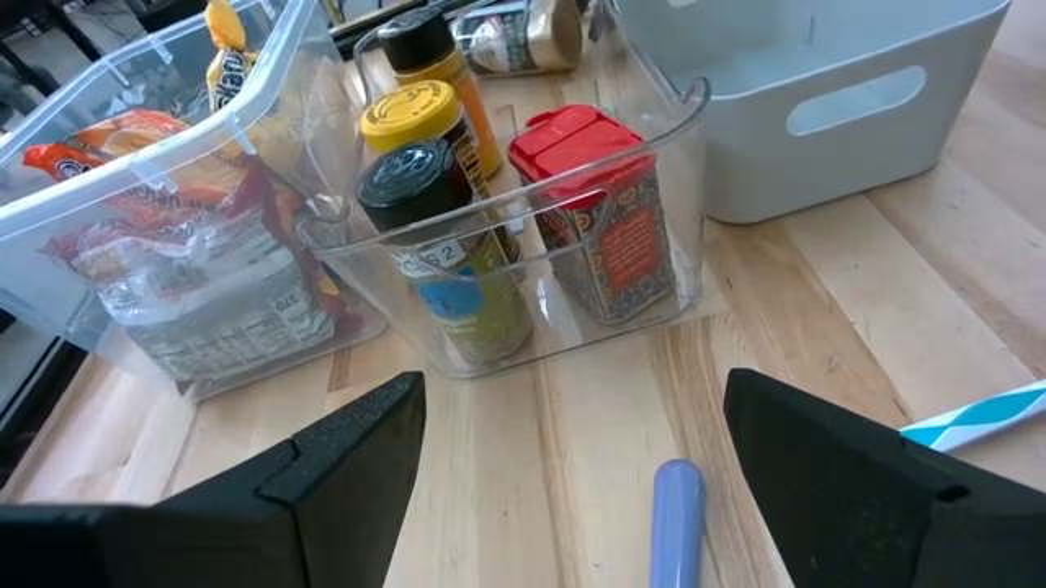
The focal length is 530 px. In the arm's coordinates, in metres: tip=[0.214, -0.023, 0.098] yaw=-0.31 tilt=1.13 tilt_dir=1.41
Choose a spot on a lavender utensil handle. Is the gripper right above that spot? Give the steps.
Lavender utensil handle: at (679, 507)
Going straight down, the gripper lands at: (650, 557)
Error right in the image: about 0.012 m
Error up in the image: about 0.014 m
Image right, in the arm's axes = (cos(yaw), sin(yaw)) = (cos(-0.31), sin(-0.31)) = (0.952, -0.305)
Image up, in the arm's axes = (-sin(yaw), cos(yaw)) = (0.305, 0.952)
Move = error right * image right + error up * image up = 0.012 * (0.952, -0.305) + 0.014 * (0.305, 0.952) = (0.016, 0.010) m
Target = tip + move = (0.214, -0.023) + (0.016, 0.010) = (0.230, -0.013) m
Distance to move = sqrt(0.016^2 + 0.010^2) = 0.019 m
Lined up (within 0.02 m)? 0.019 < 0.02, so yes
